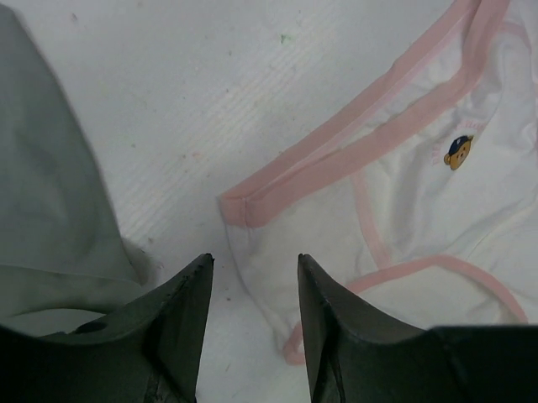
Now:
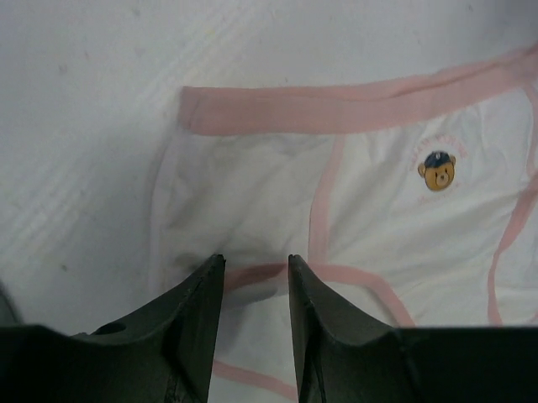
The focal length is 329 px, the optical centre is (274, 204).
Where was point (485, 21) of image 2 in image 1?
out of view
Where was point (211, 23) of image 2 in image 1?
out of view
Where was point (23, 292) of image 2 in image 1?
[108, 161]
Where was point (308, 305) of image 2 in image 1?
on the gripper
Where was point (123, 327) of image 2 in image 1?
on the gripper
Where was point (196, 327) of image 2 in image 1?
on the gripper
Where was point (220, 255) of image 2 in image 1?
on the gripper
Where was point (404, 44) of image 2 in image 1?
out of view
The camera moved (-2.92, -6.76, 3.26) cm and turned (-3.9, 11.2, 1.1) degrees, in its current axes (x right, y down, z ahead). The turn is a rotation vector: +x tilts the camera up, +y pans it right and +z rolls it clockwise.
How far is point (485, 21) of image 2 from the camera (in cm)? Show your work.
Same point in image 1: out of view, so can't triangulate
Estimated depth ≈ 17.9 cm
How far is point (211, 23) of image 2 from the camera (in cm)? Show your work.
Same point in image 1: out of view, so can't triangulate
Estimated depth ≈ 13.2 cm
